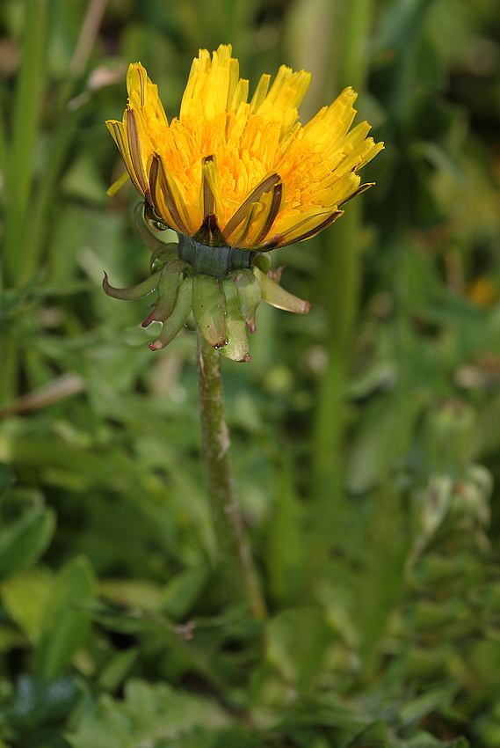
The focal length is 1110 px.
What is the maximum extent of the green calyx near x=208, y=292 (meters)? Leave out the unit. 0.027
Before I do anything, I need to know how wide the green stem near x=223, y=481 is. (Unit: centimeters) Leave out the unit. 0.4
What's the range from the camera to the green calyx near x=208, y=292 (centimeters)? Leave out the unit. 14.4
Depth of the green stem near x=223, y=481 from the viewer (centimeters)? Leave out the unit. 16.9
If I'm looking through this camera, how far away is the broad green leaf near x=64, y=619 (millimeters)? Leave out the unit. 188
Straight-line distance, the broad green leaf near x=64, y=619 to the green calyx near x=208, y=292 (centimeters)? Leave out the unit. 7.3
